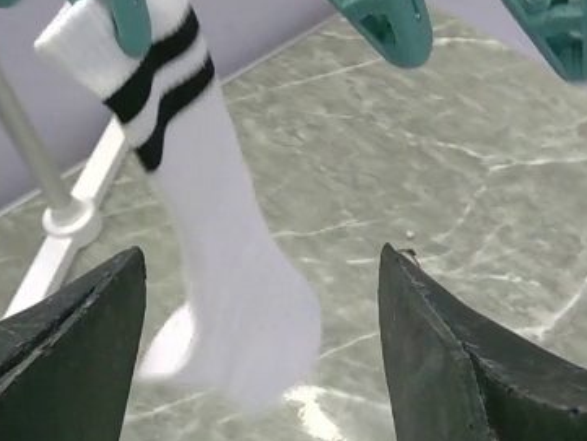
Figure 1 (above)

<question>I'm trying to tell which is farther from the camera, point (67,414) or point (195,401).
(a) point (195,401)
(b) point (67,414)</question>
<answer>a</answer>
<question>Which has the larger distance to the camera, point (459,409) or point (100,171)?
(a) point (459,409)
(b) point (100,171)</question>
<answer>b</answer>
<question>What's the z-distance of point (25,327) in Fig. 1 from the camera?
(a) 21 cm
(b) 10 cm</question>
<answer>b</answer>
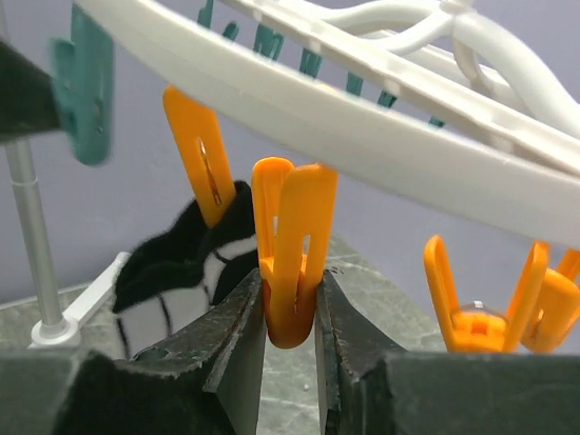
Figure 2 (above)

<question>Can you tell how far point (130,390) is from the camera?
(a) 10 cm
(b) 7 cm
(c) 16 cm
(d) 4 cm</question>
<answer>d</answer>
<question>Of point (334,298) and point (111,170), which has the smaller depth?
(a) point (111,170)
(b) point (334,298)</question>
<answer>b</answer>
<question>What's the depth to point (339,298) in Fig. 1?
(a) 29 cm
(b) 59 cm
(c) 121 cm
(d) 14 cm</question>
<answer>b</answer>
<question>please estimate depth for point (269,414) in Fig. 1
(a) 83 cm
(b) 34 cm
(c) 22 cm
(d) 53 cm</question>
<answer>d</answer>
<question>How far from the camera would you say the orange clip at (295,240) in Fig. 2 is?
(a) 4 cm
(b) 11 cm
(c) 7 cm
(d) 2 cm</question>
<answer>b</answer>
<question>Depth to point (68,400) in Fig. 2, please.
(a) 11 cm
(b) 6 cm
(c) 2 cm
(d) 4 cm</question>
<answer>d</answer>
